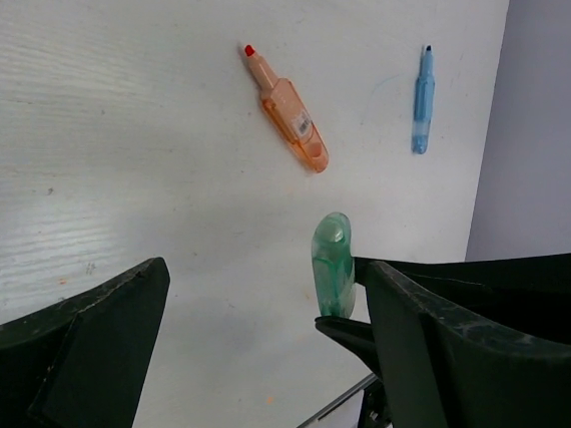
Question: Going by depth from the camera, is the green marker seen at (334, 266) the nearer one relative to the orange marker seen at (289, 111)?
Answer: Yes.

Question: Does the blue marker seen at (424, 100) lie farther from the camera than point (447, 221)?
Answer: No.

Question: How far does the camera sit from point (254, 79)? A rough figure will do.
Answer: 26 centimeters.

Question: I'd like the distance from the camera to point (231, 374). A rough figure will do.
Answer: 30 centimeters.

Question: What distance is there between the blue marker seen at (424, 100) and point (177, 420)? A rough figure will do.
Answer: 39 centimeters.

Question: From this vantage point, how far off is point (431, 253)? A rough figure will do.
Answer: 57 centimeters.

